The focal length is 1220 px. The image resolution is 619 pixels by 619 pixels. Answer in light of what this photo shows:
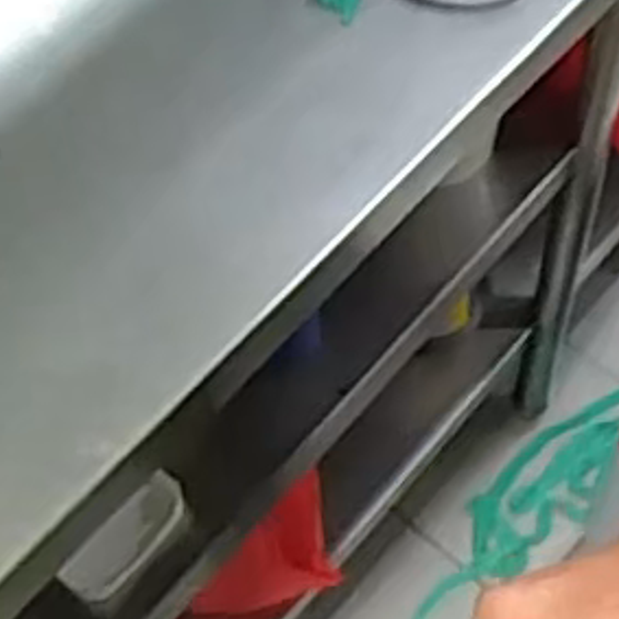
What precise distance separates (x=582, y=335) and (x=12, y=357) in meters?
1.00

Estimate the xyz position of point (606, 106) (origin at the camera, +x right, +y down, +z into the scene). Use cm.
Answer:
(24.1, -16.5, 97.4)

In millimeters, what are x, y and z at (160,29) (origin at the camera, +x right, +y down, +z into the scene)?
(-84, -158, 676)

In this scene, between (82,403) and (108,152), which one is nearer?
(82,403)

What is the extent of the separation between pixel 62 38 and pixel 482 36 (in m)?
0.23

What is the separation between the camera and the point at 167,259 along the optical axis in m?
0.61

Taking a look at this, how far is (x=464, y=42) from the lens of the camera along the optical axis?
66.3cm

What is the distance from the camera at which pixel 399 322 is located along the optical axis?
3.052 feet

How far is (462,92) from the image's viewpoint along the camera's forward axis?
64.9 cm

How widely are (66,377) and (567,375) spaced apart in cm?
97.7

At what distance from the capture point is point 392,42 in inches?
26.21

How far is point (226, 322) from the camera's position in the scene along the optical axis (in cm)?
59.6

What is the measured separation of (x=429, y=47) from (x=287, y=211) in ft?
0.42

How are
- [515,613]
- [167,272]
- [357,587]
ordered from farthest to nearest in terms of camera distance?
[357,587] > [167,272] > [515,613]

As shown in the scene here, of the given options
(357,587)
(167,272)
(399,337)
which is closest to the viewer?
(167,272)

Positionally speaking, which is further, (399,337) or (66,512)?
(399,337)

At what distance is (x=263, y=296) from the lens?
60.5cm

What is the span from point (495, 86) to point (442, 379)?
620mm

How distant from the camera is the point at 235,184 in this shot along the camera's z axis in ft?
2.09

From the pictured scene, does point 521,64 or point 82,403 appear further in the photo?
point 521,64

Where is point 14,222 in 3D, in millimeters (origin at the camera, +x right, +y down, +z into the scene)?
(-151, -45, 622)

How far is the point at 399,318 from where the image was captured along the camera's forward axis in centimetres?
92.4

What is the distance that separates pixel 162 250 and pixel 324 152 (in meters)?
0.10
